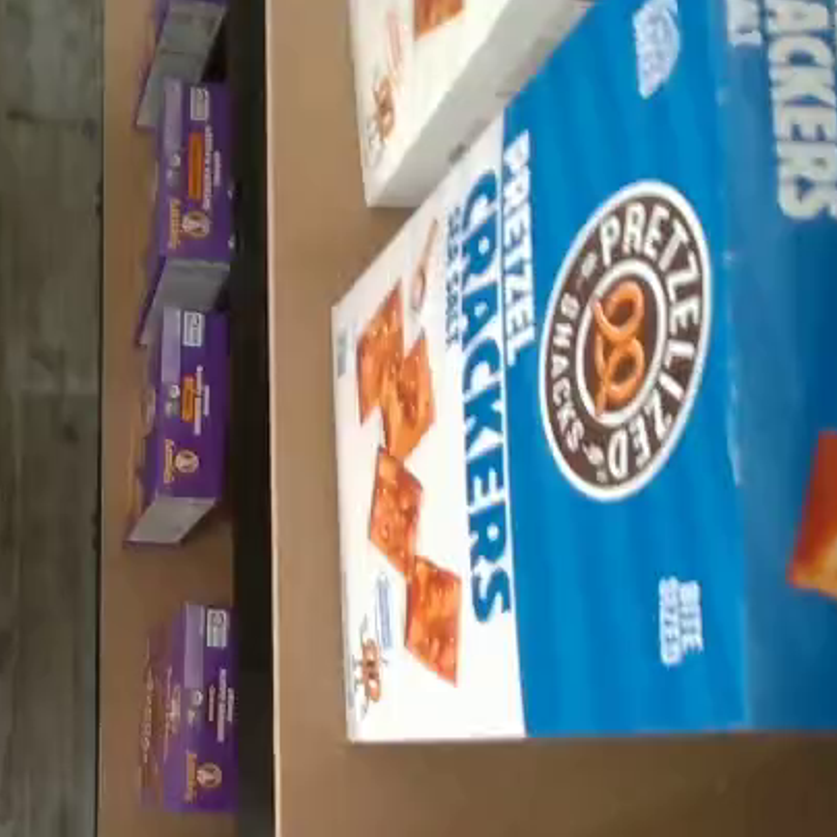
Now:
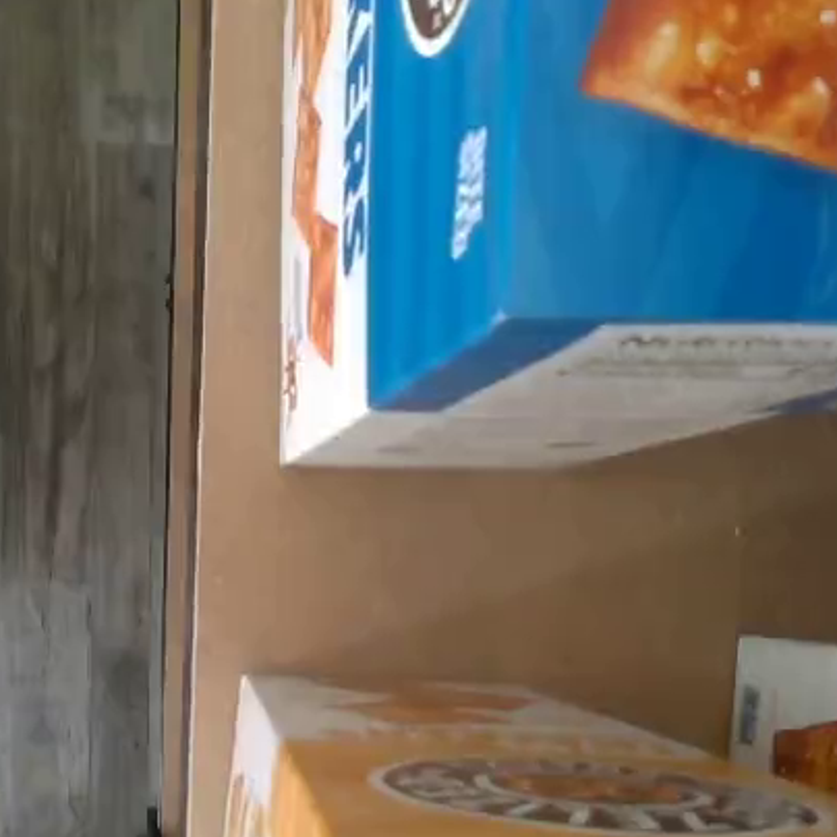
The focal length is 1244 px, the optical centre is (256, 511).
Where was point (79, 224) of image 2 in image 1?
[5, 468]
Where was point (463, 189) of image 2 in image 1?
[668, 616]
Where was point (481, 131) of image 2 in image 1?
[691, 583]
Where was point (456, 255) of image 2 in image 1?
[668, 662]
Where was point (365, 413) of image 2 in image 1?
[517, 735]
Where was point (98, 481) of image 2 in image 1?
[24, 714]
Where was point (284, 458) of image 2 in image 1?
[354, 738]
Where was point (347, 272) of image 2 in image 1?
[481, 618]
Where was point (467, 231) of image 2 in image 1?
[680, 648]
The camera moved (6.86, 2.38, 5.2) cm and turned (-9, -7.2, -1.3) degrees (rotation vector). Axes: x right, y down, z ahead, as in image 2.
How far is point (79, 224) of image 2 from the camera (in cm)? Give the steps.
Match in image 1: (5, 468)
Lens distortion: small
With the camera's turn undone = (5, 468) rotated by (9, 7.2, 1.3) degrees = (165, 268)
Shift in x = 165 - 79 = 86 px
Pixels from centre = 165 - 256 = -91 px
Depth = (focal length × move right - pixels from centre × move ahead) / shift = (1244 × 6.86 - (-91) × 5.2) / 86 = (8533.84 - (-473.2)) / 86 = 9007.04 / 86 = 104.7 cm
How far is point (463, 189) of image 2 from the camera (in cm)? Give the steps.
Match in image 1: (668, 616)
Lens distortion: small
With the camera's turn undone = (668, 616) rotated by (9, 7.2, 1.3) degrees = (849, 432)
Shift in x = 849 - 463 = 386 px
Pixels from centre = 849 - 256 = 593 px
Depth = (focal length × move right - pixels from centre × move ahead) / shift = (1244 × 6.86 - 593 × 5.2) / 386 = (8533.84 - 3083.6) / 386 = 5450.24 / 386 = 14.1 cm
